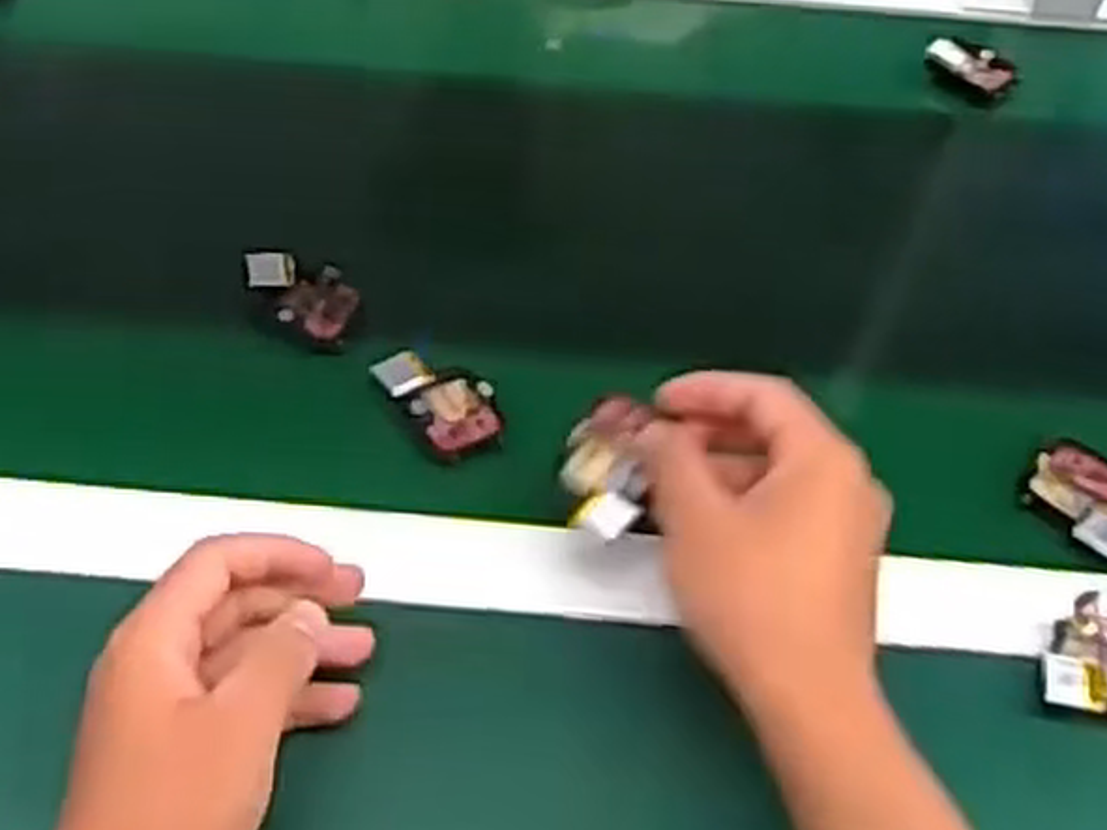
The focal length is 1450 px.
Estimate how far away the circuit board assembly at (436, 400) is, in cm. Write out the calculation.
Edge pixels: (402, 350), (480, 455)
True size ≈ 5.6 cm
Apparent size = √((480 - 402)² + (455 - 350)²) = 131 px
Depth = focal length · true size / apparent size = 1450 · 5.6 / 131 = 62.0 cm
